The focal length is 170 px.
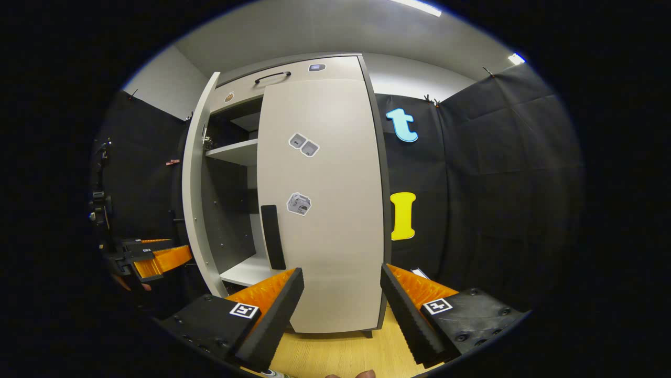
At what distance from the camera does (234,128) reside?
1.724 ft

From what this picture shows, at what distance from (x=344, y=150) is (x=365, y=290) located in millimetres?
346

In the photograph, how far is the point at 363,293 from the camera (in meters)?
0.32

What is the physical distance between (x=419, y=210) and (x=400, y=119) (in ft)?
2.10

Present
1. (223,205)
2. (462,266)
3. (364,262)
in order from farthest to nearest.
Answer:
(462,266), (223,205), (364,262)

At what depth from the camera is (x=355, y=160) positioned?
320 mm

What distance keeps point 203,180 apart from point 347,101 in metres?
0.46

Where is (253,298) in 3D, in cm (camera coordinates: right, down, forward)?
(-5.5, 7.9, 8.0)

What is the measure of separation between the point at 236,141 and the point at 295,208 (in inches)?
18.79

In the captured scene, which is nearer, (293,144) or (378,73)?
(293,144)

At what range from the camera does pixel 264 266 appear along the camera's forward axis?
0.52 m

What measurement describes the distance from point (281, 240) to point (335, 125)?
29.1 cm

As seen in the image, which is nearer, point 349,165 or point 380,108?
point 349,165

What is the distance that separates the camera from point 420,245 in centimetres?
87.5

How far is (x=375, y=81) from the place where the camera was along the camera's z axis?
3.203ft

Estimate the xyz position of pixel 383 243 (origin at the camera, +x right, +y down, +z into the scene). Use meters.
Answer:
(0.095, 0.116, 0.316)

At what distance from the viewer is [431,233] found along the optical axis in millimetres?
872

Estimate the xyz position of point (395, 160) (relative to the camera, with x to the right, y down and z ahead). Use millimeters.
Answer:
(334, -206, 892)

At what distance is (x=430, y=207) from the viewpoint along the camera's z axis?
34.48 inches

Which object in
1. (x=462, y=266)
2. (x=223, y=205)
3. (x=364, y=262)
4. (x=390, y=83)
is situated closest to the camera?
(x=364, y=262)

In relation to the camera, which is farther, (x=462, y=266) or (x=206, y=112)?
(x=462, y=266)

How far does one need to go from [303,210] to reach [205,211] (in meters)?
0.33

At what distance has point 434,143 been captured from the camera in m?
0.89
